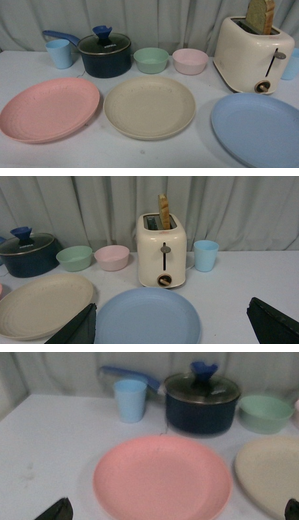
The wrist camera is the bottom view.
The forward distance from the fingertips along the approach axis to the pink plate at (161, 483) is 29 centimeters.
